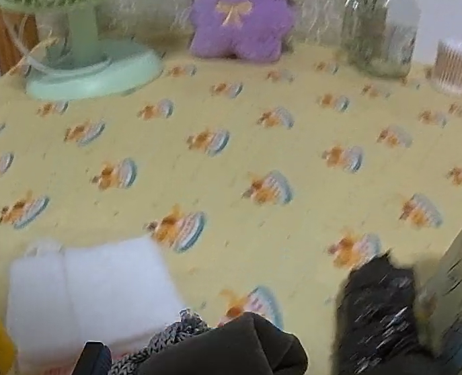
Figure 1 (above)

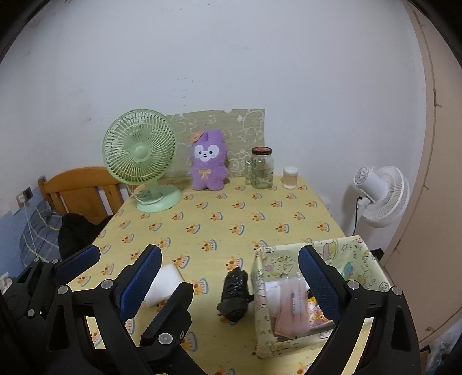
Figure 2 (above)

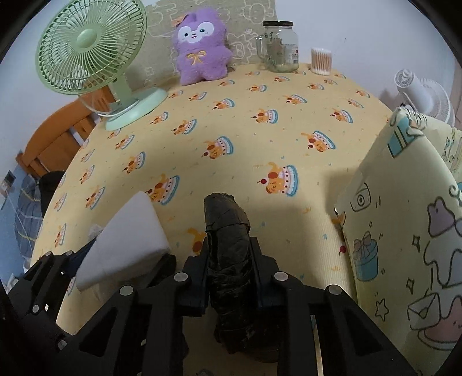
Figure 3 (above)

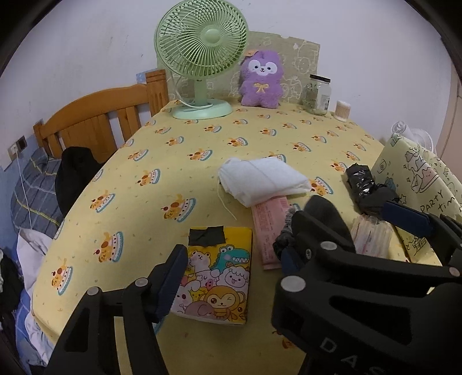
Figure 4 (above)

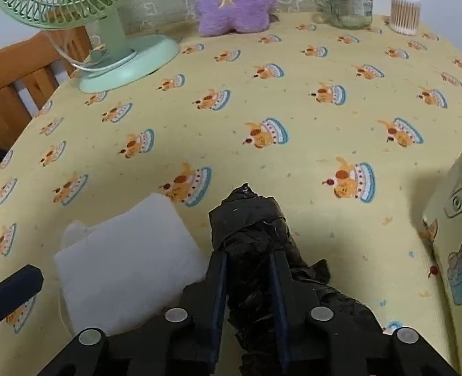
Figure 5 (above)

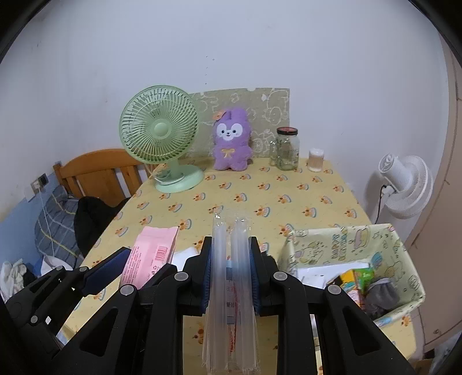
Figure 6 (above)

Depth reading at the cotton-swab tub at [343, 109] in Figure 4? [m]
0.475m, roughly.

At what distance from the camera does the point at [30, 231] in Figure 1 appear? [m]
Its depth is about 0.261m.

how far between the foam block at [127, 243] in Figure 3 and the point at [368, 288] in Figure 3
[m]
Roughly 0.160m in a straight line.

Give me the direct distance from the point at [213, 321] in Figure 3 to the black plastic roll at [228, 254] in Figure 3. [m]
Around 0.061m, point to point.

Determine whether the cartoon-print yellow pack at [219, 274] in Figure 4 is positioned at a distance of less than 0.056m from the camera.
no

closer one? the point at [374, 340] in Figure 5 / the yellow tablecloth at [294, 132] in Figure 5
The point at [374, 340] in Figure 5 is in front.

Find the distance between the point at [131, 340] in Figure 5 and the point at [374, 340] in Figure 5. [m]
Around 0.074m.

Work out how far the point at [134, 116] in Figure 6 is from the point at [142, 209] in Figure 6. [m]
About 0.264m apart.

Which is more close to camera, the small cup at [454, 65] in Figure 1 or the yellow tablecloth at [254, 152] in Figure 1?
I'd say the yellow tablecloth.

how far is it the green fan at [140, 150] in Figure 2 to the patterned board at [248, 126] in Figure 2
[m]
roughly 0.413m

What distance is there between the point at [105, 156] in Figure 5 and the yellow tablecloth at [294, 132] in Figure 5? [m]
About 0.174m, straight-line.

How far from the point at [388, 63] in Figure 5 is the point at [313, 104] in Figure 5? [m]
approx 0.148m

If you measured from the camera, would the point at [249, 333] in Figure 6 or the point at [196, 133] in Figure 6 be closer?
The point at [249, 333] in Figure 6.

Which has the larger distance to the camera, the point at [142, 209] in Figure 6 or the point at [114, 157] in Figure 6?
The point at [114, 157] in Figure 6, by depth.

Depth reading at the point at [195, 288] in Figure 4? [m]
The depth is 0.105m.

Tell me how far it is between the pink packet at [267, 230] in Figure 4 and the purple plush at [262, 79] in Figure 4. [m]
Just about 0.497m.

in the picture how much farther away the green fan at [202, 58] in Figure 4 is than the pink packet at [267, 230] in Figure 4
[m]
Just about 0.114m.

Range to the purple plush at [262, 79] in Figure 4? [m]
Maybe 0.446m.

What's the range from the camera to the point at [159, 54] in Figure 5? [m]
I'd say 0.379m.

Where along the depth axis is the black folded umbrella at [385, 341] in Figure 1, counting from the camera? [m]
Around 0.173m.

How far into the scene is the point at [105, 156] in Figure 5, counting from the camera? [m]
0.248m, roughly.

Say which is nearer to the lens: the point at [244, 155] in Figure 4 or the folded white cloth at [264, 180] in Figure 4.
The folded white cloth at [264, 180] in Figure 4, I think.

